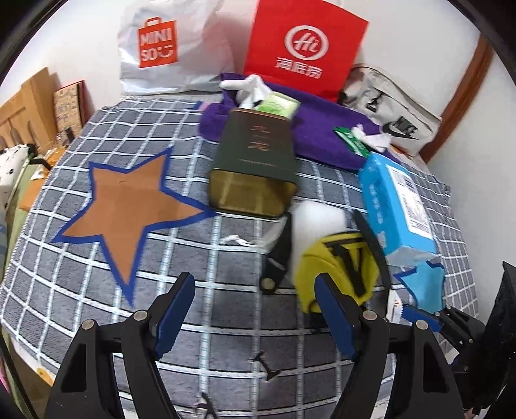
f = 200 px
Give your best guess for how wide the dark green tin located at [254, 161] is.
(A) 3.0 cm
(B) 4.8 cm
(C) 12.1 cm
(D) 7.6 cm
D
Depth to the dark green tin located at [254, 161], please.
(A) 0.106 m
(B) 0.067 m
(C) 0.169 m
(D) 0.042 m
C
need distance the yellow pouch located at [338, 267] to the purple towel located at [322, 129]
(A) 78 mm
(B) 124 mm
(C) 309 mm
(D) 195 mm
C
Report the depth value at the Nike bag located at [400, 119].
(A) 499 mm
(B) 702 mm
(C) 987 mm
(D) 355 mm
D
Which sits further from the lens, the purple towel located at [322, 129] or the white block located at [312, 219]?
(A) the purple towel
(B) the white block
A
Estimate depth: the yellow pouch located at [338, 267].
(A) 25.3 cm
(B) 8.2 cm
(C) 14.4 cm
C
